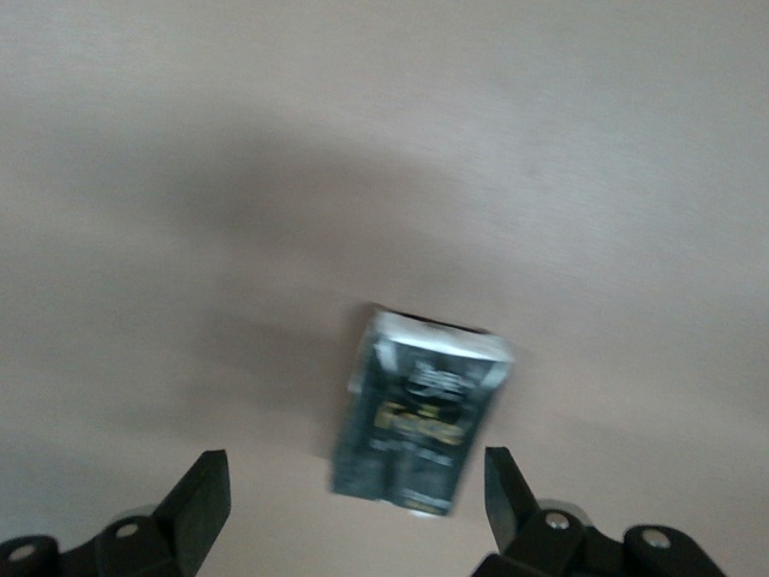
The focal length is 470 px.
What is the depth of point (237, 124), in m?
0.17
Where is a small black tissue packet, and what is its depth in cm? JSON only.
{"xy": [428, 378], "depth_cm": 16.7}
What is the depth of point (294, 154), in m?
0.17
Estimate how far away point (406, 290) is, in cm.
18.4
